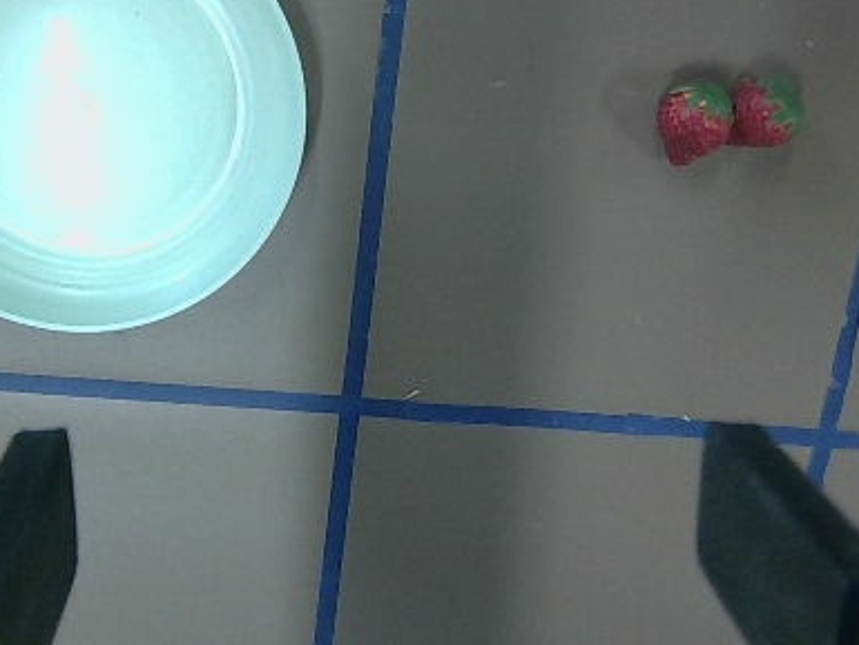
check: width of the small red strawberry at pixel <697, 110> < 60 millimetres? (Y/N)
Y

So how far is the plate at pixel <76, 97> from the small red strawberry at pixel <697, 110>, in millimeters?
271 millimetres

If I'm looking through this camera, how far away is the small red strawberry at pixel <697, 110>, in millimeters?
451 millimetres

